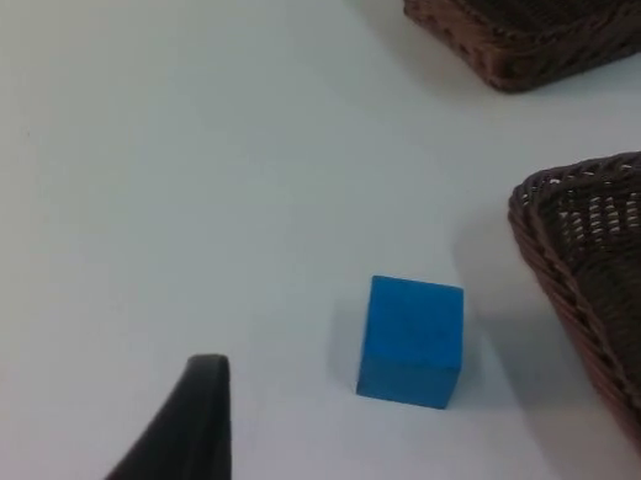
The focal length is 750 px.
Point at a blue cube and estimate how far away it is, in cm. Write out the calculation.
Pixel: (412, 350)
Endpoints: (405, 402), (422, 284)
Size in the image = √((422 − 405)² + (402 − 284)²) = 119 px
True size ≈ 6.5 cm
Distance = focal length × true size ÷ size in the image = 750 × 6.5 ÷ 119 = 41.0 cm
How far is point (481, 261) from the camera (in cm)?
47.4
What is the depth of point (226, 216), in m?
0.505
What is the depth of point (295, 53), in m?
0.612
